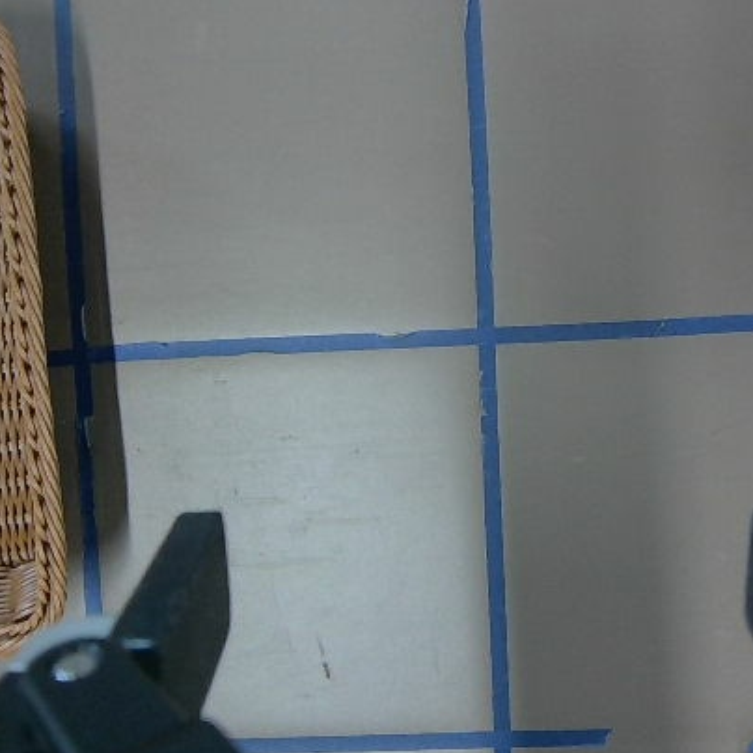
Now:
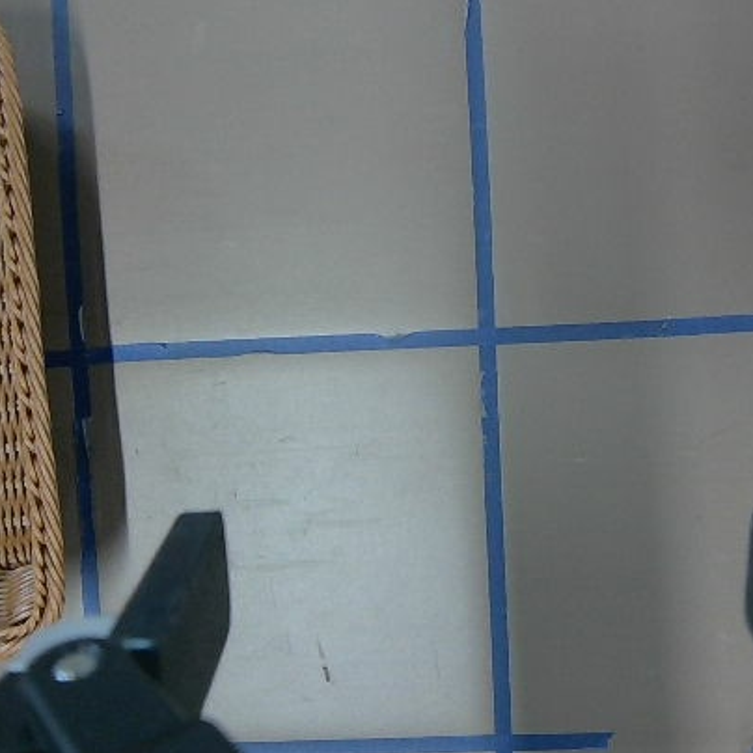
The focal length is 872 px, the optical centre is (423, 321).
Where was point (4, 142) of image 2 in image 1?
[8, 143]
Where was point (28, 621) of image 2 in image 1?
[32, 618]
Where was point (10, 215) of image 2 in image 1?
[13, 215]
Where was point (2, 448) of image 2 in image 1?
[5, 446]
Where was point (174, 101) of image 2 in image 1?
[176, 102]
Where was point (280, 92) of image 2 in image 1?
[281, 93]
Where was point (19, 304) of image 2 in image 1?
[22, 304]
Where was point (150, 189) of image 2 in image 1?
[151, 189]
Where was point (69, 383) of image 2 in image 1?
[72, 381]
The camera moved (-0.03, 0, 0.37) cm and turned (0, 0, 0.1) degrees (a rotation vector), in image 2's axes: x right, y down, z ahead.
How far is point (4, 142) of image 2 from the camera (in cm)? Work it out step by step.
Same point in image 1: (8, 143)
Lens distortion: small
Without the rotation = (8, 143) rotated by (0, 0, -0.1) degrees = (8, 144)
Shift in x = 8 - 4 = 4 px, too small to triangulate
Estimated depth: about 44.6 cm
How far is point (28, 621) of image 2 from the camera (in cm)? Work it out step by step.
Same point in image 1: (32, 618)
Lens distortion: small
Without the rotation = (32, 618) rotated by (0, 0, -0.1) degrees = (33, 619)
Shift in x = 33 - 28 = 5 px, too small to triangulate
Estimated depth: about 44.8 cm
